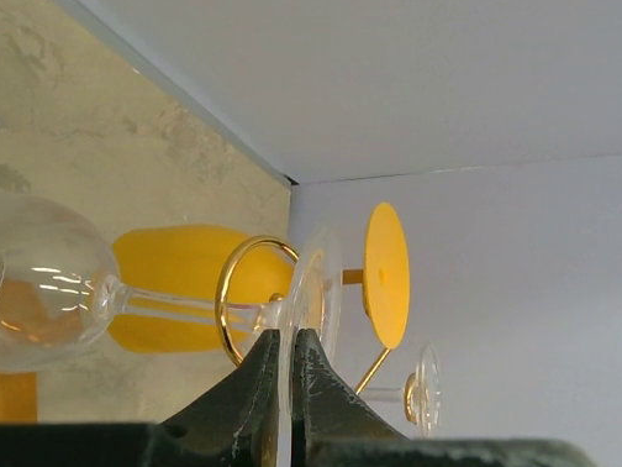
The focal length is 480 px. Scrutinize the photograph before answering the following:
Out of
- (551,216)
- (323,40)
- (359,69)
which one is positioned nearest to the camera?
(323,40)

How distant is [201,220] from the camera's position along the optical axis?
668 mm

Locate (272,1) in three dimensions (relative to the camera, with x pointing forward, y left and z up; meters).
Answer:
(0.506, 0.040, 0.238)

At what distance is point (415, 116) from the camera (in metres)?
0.70

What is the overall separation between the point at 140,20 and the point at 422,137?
43.3 centimetres

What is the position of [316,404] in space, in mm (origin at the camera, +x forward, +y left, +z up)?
(85, -1, -31)

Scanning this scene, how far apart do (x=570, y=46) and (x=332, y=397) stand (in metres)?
0.58

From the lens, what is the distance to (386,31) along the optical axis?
53.6 cm

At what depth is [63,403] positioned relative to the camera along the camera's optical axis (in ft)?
1.49

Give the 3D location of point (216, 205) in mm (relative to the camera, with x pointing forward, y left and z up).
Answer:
(701, 136, 40)

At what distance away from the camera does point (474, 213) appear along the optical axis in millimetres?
823

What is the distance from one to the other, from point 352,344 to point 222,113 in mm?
441

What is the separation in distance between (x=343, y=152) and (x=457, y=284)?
295mm

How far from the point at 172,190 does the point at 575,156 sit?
62.9 centimetres

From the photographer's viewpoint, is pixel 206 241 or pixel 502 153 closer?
pixel 206 241

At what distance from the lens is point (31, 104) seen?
1.464 feet

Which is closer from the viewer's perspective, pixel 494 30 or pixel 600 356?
pixel 494 30

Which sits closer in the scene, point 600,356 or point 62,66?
point 62,66

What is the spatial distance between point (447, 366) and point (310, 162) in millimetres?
424

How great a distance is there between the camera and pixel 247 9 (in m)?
0.52

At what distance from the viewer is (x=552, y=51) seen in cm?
54.3

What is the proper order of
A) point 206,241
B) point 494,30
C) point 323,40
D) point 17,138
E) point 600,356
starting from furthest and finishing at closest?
point 600,356, point 323,40, point 494,30, point 17,138, point 206,241

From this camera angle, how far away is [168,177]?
61.2 centimetres
